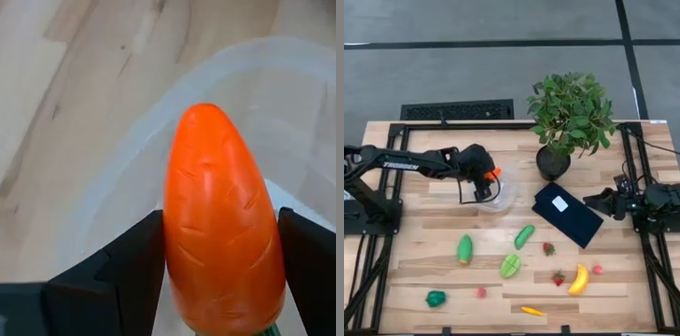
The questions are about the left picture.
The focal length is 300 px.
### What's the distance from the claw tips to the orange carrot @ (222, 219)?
1.1 inches

